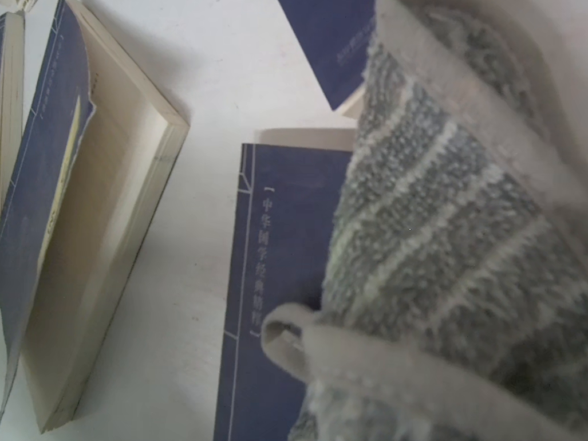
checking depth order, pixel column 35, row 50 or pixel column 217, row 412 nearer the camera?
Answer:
pixel column 217, row 412
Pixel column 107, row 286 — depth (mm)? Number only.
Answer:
210
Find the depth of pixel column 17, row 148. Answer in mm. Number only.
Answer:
301
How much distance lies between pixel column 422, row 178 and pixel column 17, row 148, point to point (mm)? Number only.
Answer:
304
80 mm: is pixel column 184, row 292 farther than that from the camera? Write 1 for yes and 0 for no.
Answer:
1
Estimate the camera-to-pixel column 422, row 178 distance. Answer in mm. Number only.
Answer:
76
